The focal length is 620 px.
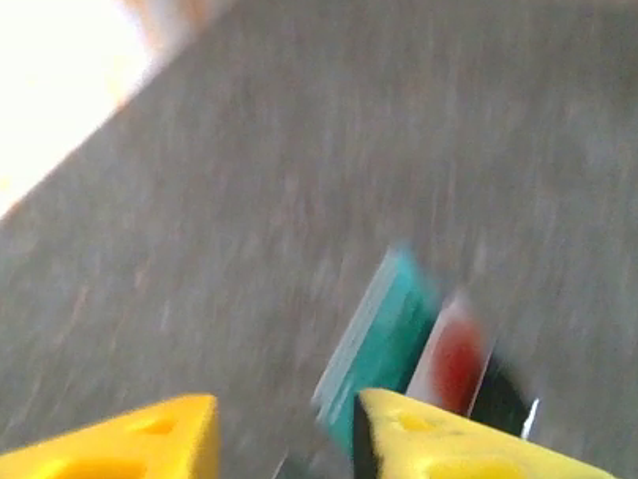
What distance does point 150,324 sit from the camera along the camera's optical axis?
1.407ft

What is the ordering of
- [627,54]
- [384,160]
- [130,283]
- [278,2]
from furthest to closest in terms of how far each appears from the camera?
[278,2], [627,54], [384,160], [130,283]

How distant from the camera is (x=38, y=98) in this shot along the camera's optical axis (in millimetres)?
513

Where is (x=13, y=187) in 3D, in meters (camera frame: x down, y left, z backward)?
(-0.045, 0.266, -0.518)

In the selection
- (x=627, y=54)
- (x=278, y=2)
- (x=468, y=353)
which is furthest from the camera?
(x=278, y=2)

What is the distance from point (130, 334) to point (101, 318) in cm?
2.8

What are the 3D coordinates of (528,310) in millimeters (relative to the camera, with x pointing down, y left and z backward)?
(44, -132, -409)

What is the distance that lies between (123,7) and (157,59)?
73mm

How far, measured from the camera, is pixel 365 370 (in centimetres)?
27.5

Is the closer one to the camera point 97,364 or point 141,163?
point 97,364

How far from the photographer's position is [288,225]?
0.475 metres

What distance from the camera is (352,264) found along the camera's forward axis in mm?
445

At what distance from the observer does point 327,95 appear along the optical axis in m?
0.571

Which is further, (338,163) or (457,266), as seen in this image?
(338,163)

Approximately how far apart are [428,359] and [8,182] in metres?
0.400

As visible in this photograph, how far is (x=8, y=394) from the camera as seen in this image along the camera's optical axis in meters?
0.404

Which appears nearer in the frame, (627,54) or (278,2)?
(627,54)

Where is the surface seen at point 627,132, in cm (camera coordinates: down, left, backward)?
(-8.5, -24.2, -50.1)

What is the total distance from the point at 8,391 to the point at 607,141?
0.475m

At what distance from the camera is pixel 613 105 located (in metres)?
0.523

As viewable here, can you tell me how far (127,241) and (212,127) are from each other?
0.464 ft

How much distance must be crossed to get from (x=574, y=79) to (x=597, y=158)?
10.0 centimetres

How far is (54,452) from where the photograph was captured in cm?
7.3
